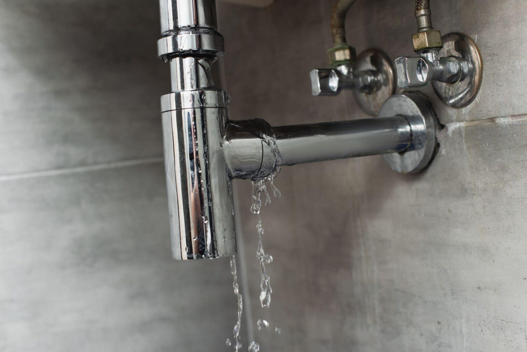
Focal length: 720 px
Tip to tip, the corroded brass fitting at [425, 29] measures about 4.0 centimetres.
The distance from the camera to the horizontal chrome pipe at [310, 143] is 59.8 centimetres.
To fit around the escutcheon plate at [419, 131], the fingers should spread 7.2 centimetres.
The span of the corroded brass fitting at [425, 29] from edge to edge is 2.3 centimetres.
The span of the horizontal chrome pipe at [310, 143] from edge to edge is 3.2 centimetres.
